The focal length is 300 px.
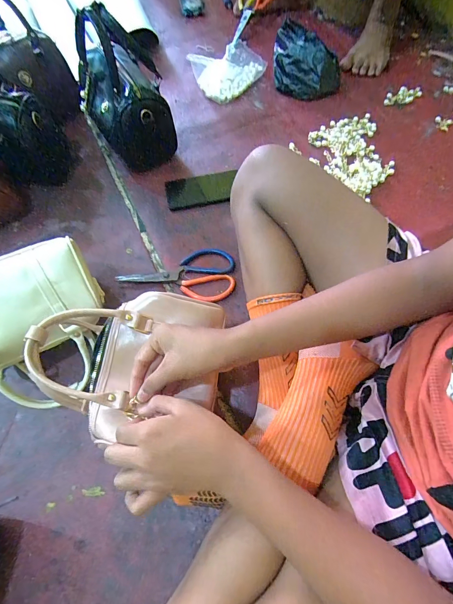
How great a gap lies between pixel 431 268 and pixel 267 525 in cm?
31.0

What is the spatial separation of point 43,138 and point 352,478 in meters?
0.810

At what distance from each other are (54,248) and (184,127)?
50.1 cm

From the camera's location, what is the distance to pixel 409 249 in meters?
0.420

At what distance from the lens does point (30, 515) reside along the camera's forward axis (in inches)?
17.33

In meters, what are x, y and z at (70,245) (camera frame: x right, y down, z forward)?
(-0.234, -0.083, 0.475)

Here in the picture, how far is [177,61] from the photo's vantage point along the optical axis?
2.905ft

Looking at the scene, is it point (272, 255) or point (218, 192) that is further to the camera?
point (218, 192)

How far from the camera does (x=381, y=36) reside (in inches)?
35.35

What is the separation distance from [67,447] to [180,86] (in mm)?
891

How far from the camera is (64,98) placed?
2.467 feet

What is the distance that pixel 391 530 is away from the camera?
28.5 cm

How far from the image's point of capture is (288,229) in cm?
46.4

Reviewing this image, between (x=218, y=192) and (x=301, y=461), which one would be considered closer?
(x=301, y=461)

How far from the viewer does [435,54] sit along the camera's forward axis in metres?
0.885

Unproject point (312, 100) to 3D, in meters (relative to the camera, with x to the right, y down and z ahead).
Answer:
(0.239, -0.544, 0.843)

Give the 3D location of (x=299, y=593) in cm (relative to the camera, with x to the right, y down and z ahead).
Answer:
(6.7, 26.6, 25.1)

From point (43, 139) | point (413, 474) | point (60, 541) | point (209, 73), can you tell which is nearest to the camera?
point (413, 474)

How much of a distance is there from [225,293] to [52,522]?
44.3 centimetres

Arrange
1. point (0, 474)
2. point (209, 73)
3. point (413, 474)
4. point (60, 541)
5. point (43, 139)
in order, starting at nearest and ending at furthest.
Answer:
1. point (413, 474)
2. point (60, 541)
3. point (0, 474)
4. point (43, 139)
5. point (209, 73)

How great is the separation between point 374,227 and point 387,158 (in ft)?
1.270

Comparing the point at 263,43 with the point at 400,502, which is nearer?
the point at 400,502

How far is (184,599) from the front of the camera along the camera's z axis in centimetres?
27.3
